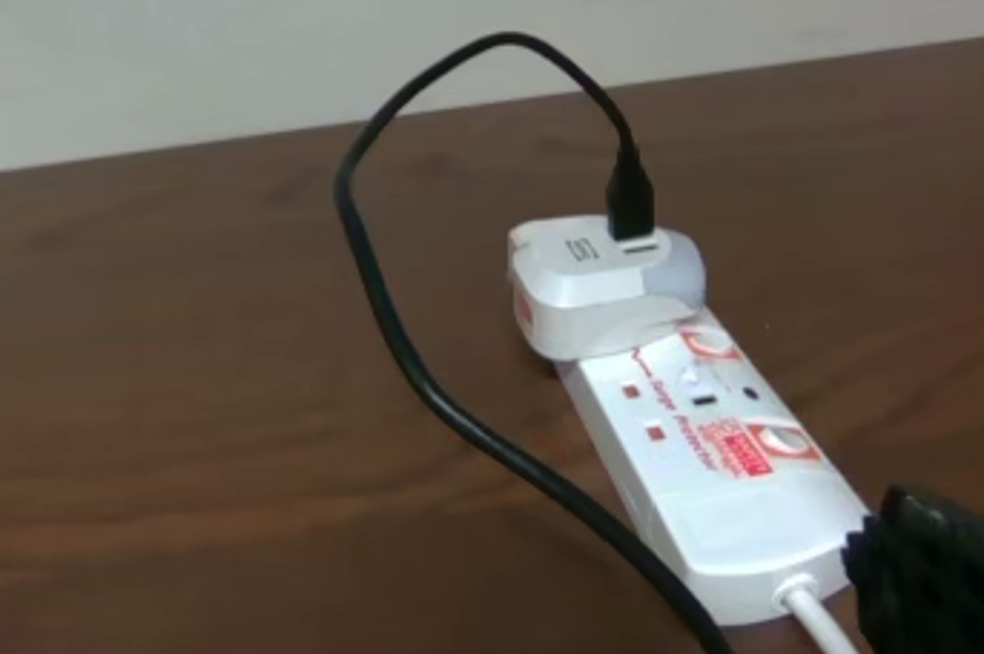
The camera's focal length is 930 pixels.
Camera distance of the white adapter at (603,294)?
About 338 mm
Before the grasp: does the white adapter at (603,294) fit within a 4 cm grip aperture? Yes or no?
No
